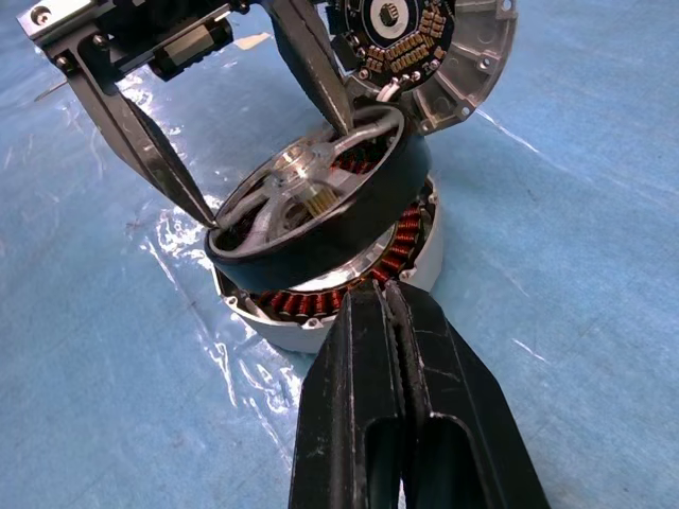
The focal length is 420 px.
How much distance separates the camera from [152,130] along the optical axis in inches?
5.99

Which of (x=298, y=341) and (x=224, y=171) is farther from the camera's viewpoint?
(x=224, y=171)

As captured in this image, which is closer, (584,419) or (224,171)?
(584,419)

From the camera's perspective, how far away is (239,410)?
17.0 cm

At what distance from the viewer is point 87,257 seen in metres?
0.253

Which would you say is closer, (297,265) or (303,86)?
(297,265)

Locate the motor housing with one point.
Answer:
(318, 329)

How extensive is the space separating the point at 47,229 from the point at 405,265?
0.849ft

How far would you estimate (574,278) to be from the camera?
164 mm

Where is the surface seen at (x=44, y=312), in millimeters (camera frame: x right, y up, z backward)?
(-163, -31, -235)

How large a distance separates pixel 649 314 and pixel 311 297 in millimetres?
122

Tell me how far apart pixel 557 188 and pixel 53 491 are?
0.830 feet

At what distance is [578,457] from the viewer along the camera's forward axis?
13.0cm

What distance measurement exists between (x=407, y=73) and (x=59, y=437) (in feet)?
0.710

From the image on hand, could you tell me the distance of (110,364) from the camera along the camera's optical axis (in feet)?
0.659

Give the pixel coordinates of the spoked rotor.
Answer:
[318, 216]

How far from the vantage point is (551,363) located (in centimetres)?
14.8

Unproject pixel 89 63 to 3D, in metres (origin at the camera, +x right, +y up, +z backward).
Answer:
(-0.081, 0.065, -0.138)

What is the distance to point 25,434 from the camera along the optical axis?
19.0cm
